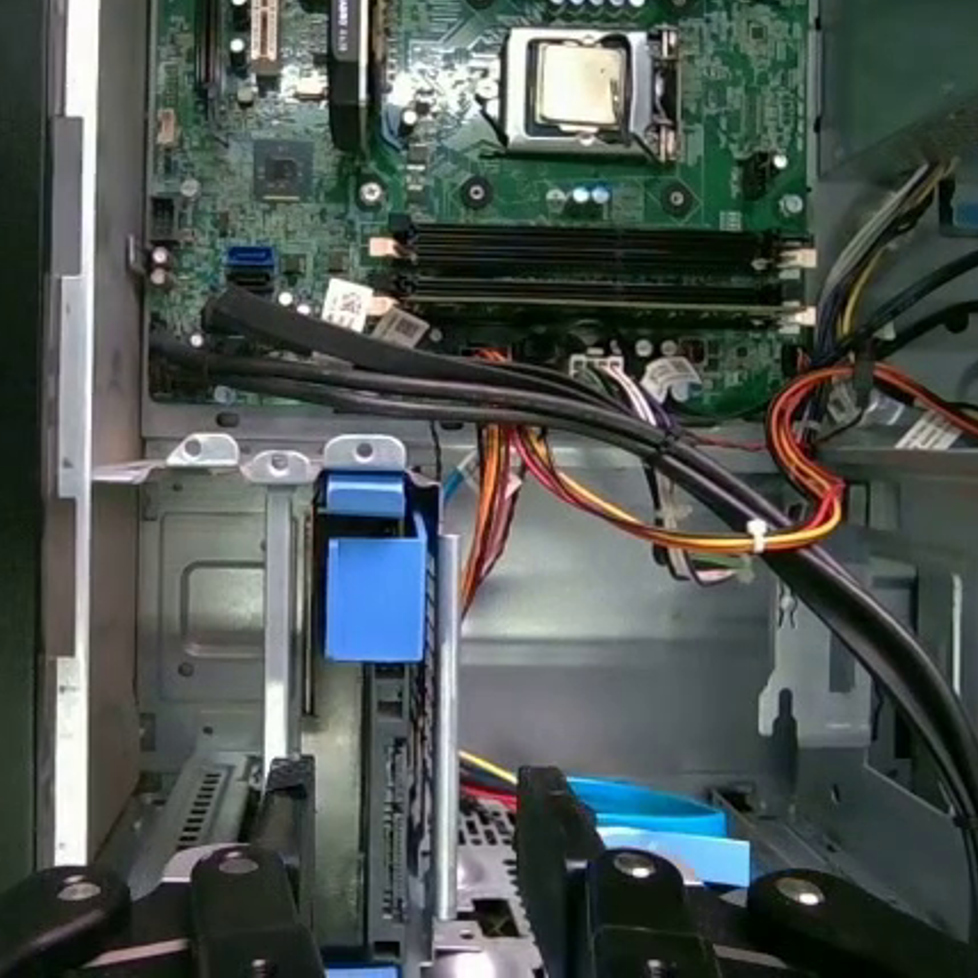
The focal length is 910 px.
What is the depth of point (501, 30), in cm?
33.2
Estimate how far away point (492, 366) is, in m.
0.27
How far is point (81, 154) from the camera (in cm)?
18.0
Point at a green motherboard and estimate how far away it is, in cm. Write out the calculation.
Location: (631, 17)
Edges: (154, 140), (805, 147)
Apparent size = sqrt((805 - 154)**2 + (147 - 140)**2) = 651 px
Real size ~ 24.2 cm
Distance from the camera = focal length * real size / apparent size = 910 * 24.2 / 651 = 33.8 cm
